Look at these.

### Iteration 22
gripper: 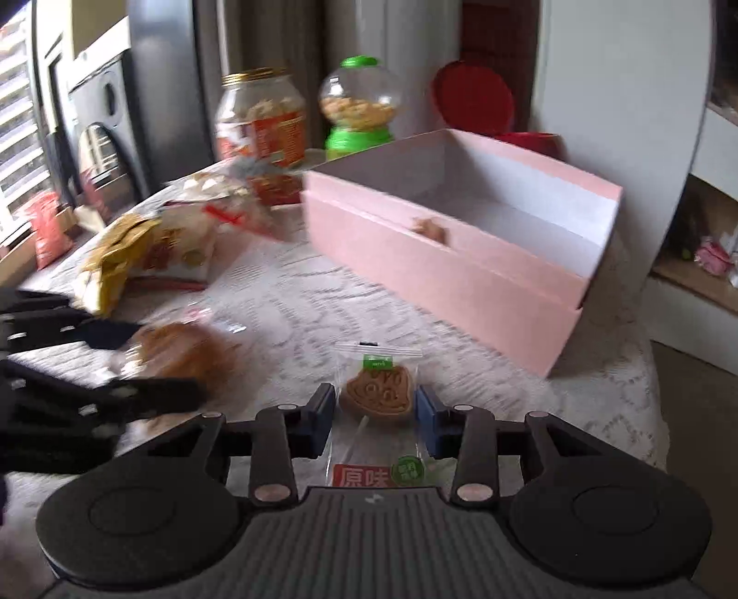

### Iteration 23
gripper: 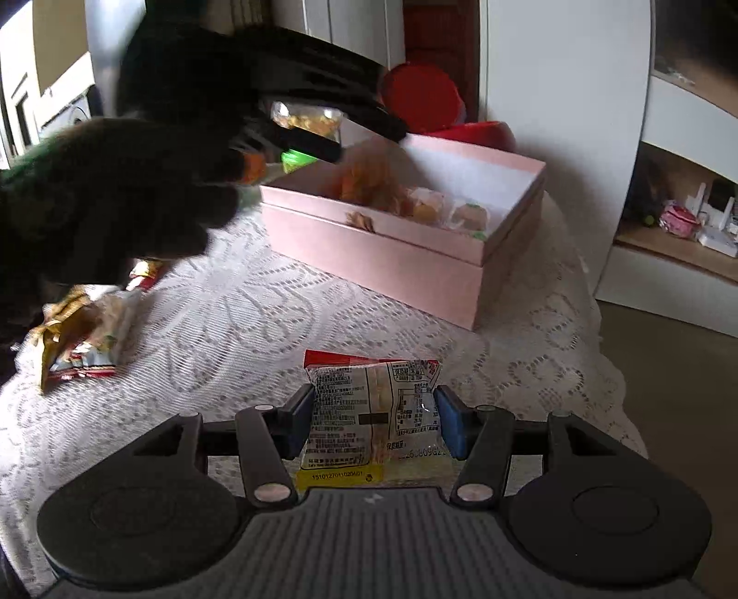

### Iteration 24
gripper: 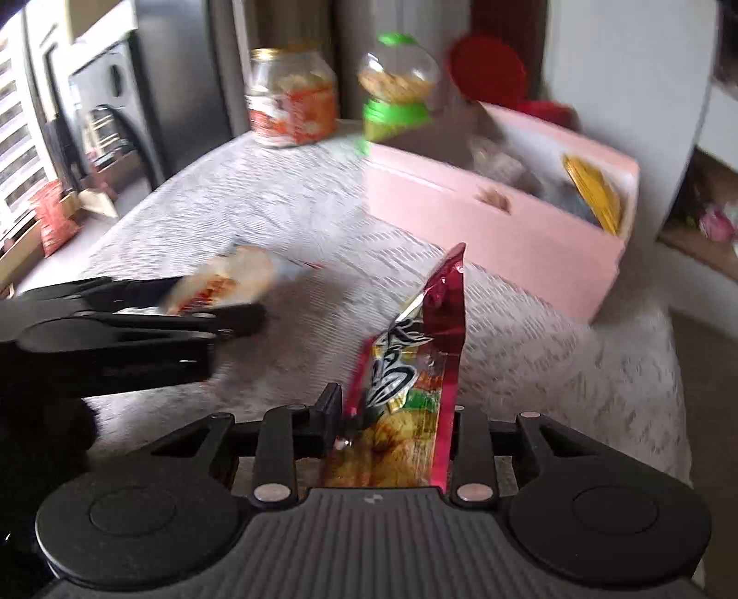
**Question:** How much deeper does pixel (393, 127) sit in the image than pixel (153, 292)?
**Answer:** about 13.9 cm

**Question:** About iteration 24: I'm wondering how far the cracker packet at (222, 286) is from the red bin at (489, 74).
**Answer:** about 72.8 cm

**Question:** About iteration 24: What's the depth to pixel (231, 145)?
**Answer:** about 42.0 cm

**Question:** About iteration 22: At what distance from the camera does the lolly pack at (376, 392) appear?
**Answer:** about 13.7 cm

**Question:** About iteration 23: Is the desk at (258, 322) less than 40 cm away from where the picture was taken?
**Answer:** yes

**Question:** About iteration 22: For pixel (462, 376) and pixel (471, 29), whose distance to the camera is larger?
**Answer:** pixel (471, 29)

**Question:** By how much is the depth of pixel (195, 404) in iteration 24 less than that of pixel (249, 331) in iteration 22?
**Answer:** 3.0 cm

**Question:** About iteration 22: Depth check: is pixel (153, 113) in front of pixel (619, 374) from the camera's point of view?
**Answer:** no

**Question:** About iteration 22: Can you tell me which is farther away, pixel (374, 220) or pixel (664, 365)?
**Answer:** pixel (664, 365)

